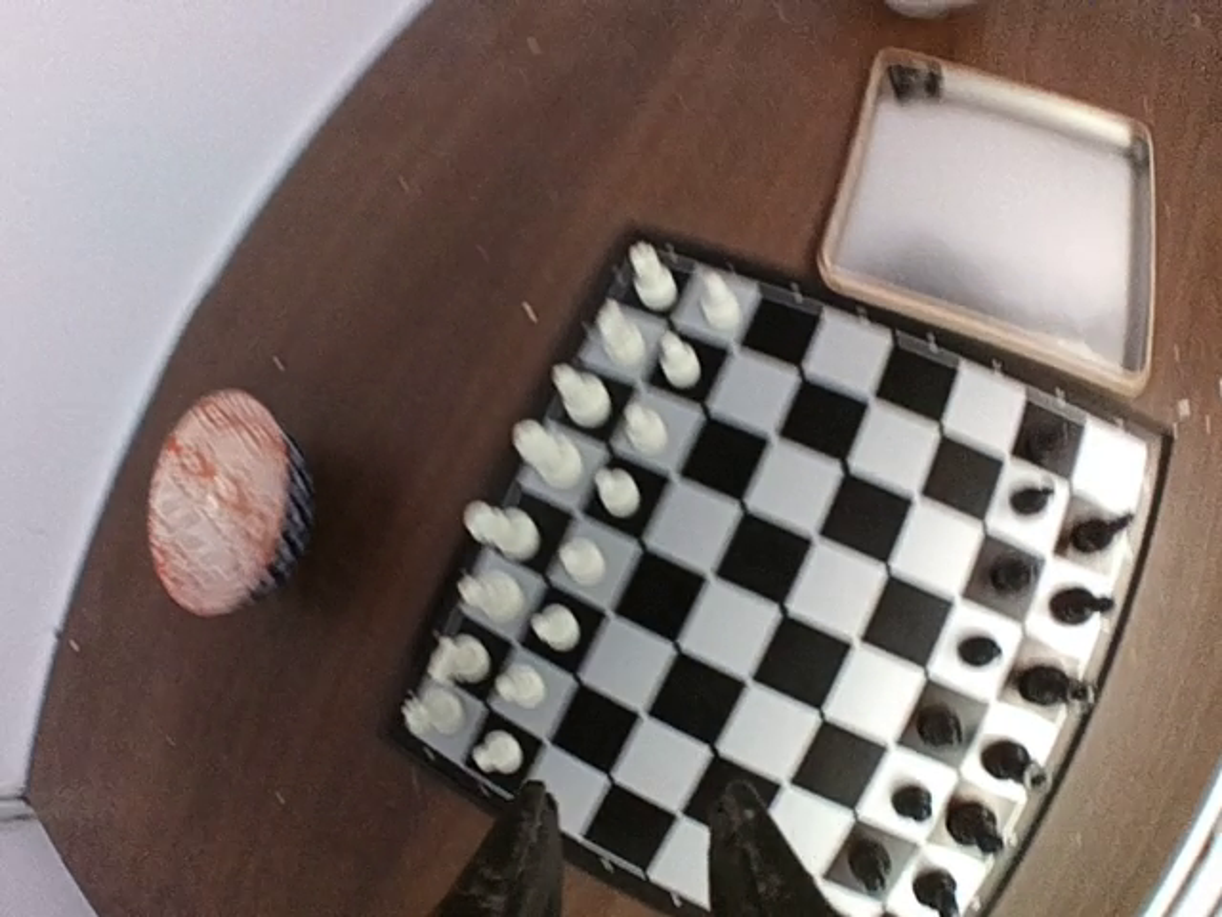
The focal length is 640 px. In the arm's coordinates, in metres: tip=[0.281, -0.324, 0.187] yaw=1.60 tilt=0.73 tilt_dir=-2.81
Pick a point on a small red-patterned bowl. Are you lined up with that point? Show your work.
Small red-patterned bowl: pixel (231, 495)
Where the gripper would land if lowered vertically: (737, 715)
Gap right in the image ~ -0.290 m
Gap up in the image ~ 0.105 m
Image right, in the arm's axes = (cos(yaw), sin(yaw)) = (cos(1.60), sin(1.60)) = (-0.029, 1.000)
Image up, in the arm's axes = (-sin(yaw), cos(yaw)) = (-1.000, -0.029)
Move = gap right * image right + gap up * image up = -0.290 * (-0.029, 1.000) + 0.105 * (-1.000, -0.029) = (-0.097, -0.293) m
New position = tip + move = (0.281, -0.324) + (-0.097, -0.293) = (0.184, -0.617) m
Length of the move = sqrt((-0.097)**2 + (-0.293)**2) = 0.309 m
Lined up (within 0.02 m)? 0.309 >= 0.02, so no
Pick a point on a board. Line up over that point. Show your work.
Board: pixel (816, 549)
Where the gripper would land if lowered vertically: (737, 715)
Gap right in the image ~ 0.033 m
Gap up in the image ~ 0.065 m
Image right, in the arm's axes = (cos(yaw), sin(yaw)) = (cos(1.60), sin(1.60)) = (-0.029, 1.000)
Image up, in the arm's axes = (-sin(yaw), cos(yaw)) = (-1.000, -0.029)
Move = gap right * image right + gap up * image up = 0.033 * (-0.029, 1.000) + 0.065 * (-1.000, -0.029) = (-0.066, 0.031) m
New position = tip + move = (0.281, -0.324) + (-0.066, 0.031) = (0.215, -0.293) m
Length of the move = sqrt((-0.066)**2 + 0.031**2) = 0.073 m
Lined up to begin with (within 0.02 m)? 0.073 >= 0.02, so no
